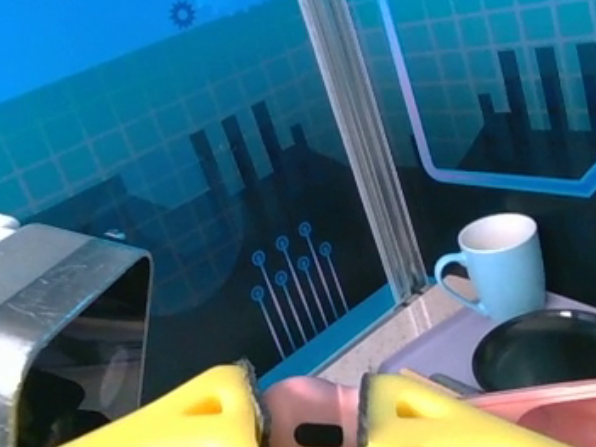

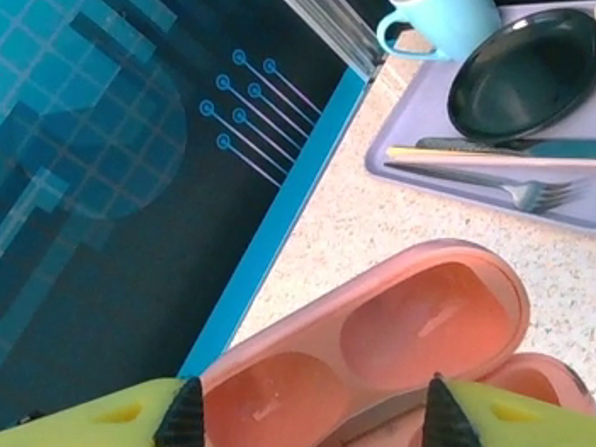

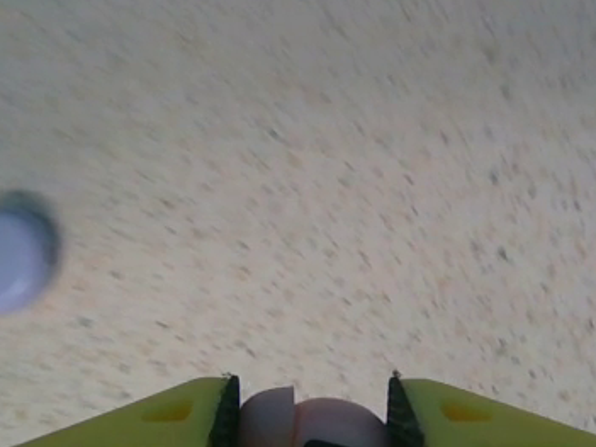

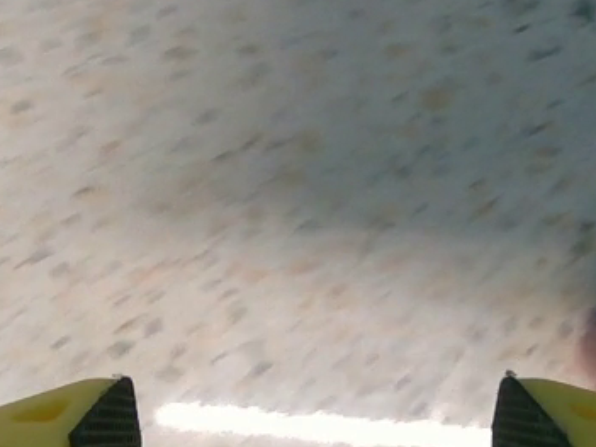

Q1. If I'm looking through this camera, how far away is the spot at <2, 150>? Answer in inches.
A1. 5.5 inches

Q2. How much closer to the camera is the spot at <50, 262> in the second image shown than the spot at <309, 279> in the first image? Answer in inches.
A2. 7.9 inches

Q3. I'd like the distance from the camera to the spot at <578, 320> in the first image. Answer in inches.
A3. 26.8 inches

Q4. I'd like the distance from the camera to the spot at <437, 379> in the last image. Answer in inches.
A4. 4.9 inches

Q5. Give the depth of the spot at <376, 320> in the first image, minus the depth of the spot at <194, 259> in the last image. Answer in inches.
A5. 30.0 inches

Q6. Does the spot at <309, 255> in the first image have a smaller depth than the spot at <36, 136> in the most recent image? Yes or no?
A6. no

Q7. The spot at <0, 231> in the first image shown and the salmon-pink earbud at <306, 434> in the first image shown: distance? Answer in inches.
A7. 3.1 inches

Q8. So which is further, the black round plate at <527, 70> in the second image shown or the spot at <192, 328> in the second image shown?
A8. the spot at <192, 328> in the second image shown

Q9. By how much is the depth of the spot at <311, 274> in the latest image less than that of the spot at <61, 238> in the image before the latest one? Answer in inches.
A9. 7.7 inches

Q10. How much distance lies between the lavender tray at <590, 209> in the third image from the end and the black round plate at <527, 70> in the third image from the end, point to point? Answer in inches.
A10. 6.7 inches

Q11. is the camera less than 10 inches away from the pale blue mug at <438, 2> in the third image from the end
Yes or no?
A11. no

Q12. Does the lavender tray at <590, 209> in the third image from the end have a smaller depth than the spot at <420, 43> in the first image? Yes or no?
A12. yes

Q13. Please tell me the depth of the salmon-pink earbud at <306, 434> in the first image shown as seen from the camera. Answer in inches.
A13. 3.4 inches

